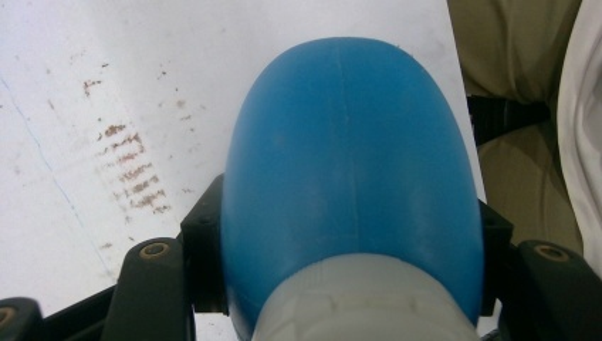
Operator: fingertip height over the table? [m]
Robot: 0.115 m
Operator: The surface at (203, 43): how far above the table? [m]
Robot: 0.000 m
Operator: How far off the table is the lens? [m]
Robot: 0.223 m
